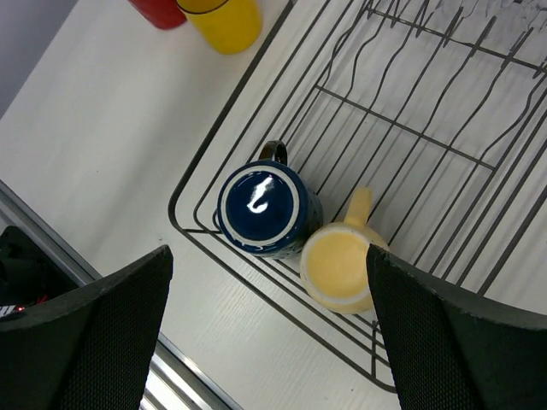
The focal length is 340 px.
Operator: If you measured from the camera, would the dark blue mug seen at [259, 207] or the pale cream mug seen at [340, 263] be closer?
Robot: pale cream mug
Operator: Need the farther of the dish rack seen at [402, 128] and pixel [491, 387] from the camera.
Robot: dish rack seen at [402, 128]
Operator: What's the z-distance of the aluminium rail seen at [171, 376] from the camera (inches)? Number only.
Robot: 15.5
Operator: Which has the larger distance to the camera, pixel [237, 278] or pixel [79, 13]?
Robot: pixel [79, 13]
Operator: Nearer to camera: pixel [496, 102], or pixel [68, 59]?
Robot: pixel [496, 102]
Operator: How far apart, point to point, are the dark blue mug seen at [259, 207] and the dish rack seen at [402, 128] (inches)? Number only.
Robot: 7.7
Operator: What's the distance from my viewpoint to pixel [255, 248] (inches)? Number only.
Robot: 11.1
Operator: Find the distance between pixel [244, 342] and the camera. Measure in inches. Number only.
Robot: 14.8
